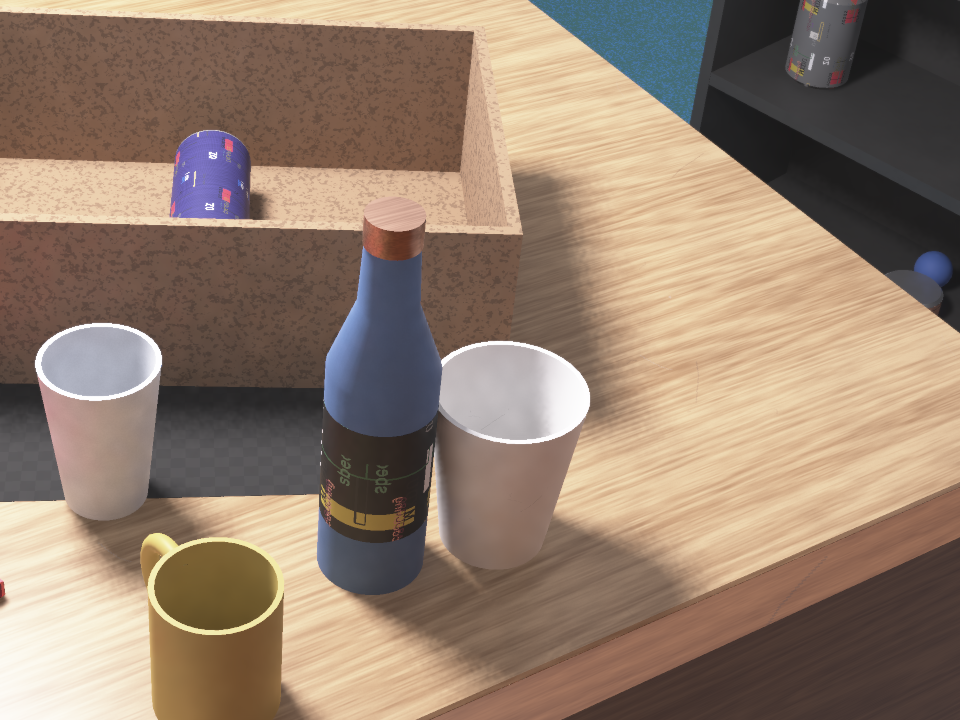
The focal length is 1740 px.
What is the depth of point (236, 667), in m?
0.83
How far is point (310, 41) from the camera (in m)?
1.22
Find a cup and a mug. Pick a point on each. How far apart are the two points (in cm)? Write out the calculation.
Cup: pixel (103, 426), depth ≈ 92.6 cm
Mug: pixel (213, 601), depth ≈ 88.7 cm
Gap across the image ≈ 10.9 cm
Depth gap = 92.6 - 88.7 = 3.9 cm
Total distance = sqrt(gap across the image^2 + depth gap^2) = sqrt(10.9^2 + 3.9^2) = 11.6 cm
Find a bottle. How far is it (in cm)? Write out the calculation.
Position in the image: (380, 414)
Edge pixels: (324, 393), (438, 398)
Size in pixels = sqrt((438 - 324)^2 + (398 - 393)^2) = 114 px
Physical size ≈ 5.8 cm
Distance = focal length * physical size / size in pixels = 1740 * 5.8 / 114 = 88.5 cm
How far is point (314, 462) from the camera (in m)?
1.03
